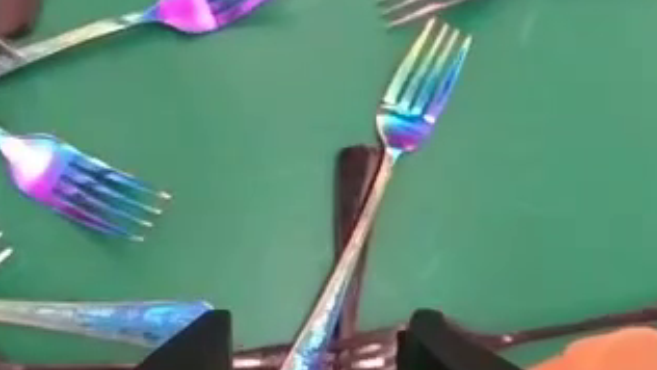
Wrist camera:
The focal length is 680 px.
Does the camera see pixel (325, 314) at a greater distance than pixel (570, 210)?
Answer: No
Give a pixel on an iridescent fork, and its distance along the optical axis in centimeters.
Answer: (358, 223), 27.0 centimeters
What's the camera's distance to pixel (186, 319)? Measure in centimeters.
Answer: 24.4 centimeters
